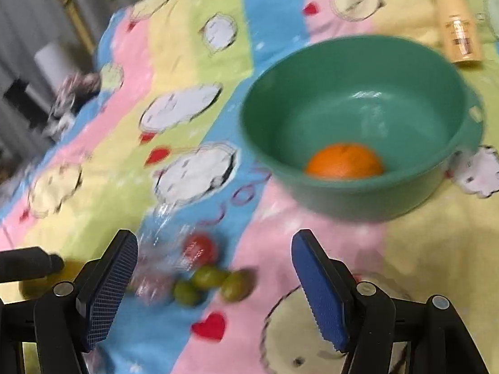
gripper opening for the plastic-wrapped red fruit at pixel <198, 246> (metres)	0.029
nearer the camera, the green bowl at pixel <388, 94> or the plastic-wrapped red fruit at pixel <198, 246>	plastic-wrapped red fruit
